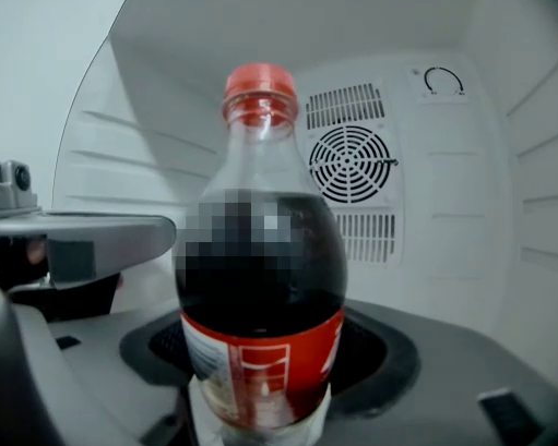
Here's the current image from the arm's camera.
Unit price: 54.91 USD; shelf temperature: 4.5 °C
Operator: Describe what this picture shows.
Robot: A plastic bottle of dark soda stands in front of the camera inside a white, fridge-like compartment, with a gripper part at the left and a vented panel on the back wall.
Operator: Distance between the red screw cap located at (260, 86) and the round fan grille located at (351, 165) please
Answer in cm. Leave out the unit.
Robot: 11.6
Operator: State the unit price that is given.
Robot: The unit price is 54.91 USD.
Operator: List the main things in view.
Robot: soda bottle, gripper part, vent panel, dial, white walls
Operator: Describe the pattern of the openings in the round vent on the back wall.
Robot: The openings form concentric rings divided by spokes.
